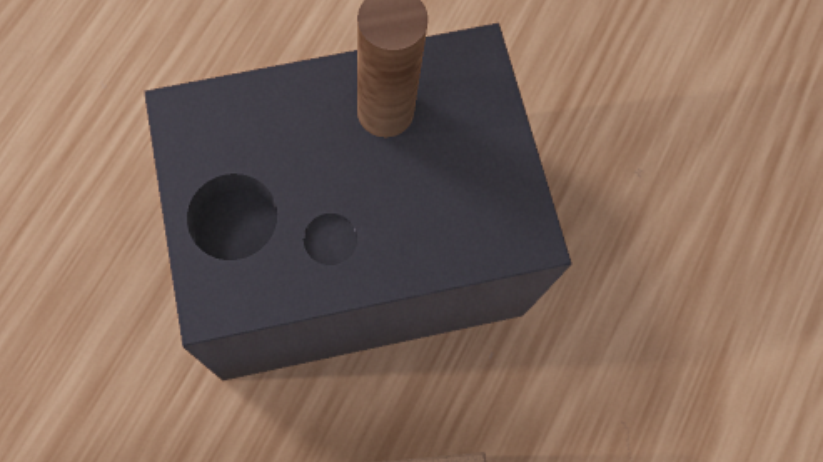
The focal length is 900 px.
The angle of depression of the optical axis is 74°.
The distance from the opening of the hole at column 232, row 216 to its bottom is 0.014 m.
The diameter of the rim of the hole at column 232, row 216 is 0.025 m.
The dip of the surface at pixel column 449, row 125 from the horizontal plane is 0°.
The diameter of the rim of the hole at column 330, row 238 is 0.015 m.
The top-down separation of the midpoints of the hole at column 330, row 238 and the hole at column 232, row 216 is 0.028 m.
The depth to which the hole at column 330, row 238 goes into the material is 0.003 m.
